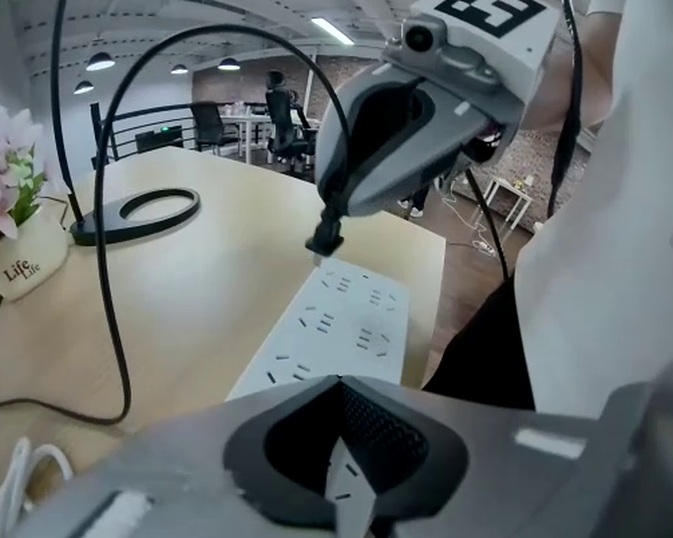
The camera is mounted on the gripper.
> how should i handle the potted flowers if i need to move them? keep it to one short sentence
hold them by the pot rather than the petals and keep it upright.
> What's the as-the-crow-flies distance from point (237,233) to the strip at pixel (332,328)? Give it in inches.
7.5 inches
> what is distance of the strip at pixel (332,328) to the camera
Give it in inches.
5.4 inches
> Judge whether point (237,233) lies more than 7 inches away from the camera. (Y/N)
Y
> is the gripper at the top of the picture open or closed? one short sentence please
it's closed around the end of a black cable.
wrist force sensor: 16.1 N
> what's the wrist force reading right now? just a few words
16.1 N
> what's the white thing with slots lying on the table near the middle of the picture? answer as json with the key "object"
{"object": "power strip"}
